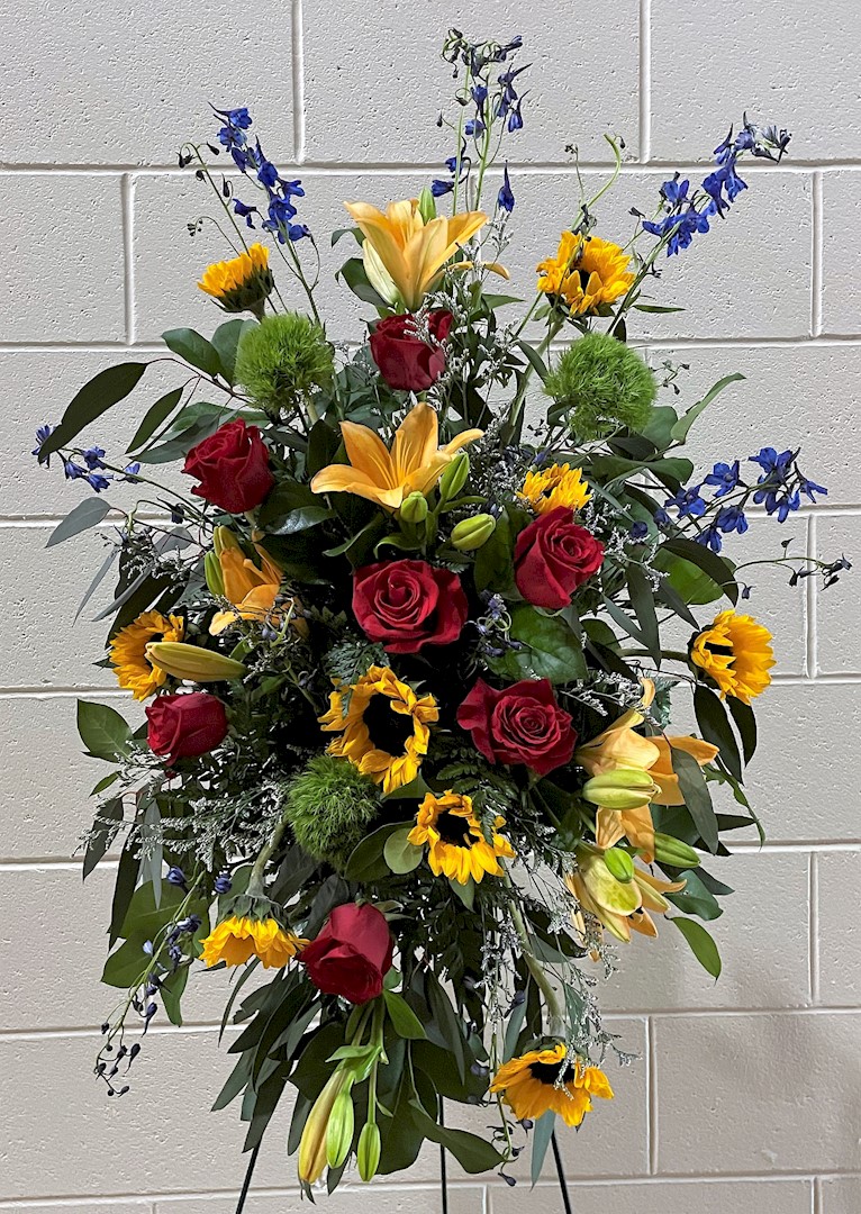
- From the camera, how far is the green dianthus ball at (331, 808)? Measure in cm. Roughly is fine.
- 136 centimetres.
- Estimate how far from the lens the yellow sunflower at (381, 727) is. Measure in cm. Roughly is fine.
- 142 centimetres.
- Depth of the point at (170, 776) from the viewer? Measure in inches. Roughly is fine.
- 58 inches.
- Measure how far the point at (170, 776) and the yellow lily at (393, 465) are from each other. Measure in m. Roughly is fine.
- 0.36 metres.
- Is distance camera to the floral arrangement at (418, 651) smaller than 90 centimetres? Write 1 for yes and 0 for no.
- 0
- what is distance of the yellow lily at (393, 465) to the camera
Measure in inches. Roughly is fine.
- 55 inches.
